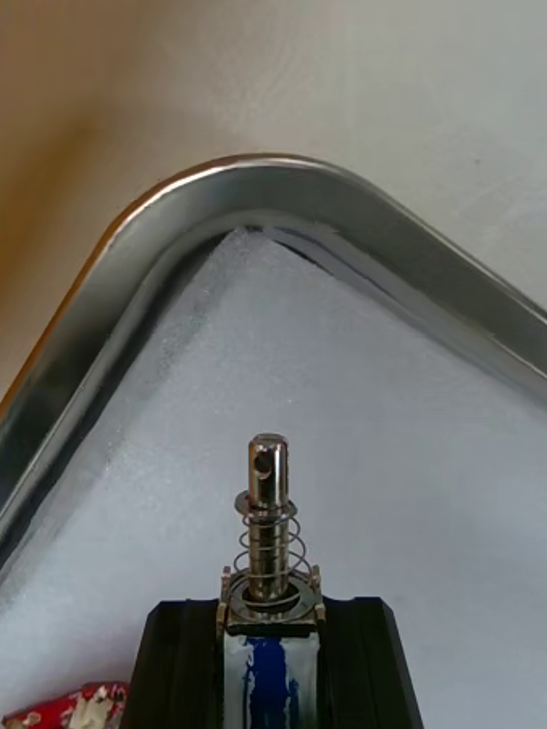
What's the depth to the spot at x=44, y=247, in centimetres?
15

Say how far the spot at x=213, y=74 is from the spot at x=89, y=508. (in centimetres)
11

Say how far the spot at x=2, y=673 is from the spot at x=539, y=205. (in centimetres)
19

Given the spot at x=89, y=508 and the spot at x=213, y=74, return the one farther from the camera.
spot at x=89, y=508

